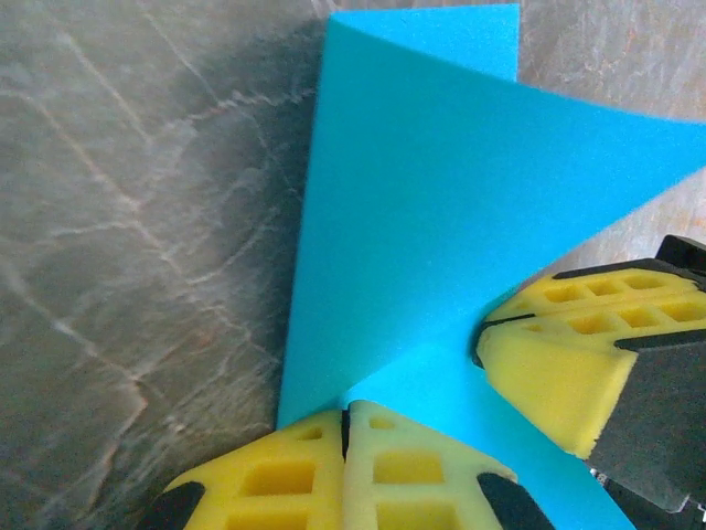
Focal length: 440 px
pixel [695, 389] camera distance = 10.7 cm.
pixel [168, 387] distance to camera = 6.3 cm.
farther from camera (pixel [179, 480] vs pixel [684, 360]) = Pixel [684, 360].
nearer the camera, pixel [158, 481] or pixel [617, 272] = Pixel [158, 481].
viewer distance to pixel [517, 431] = 15.3 cm.
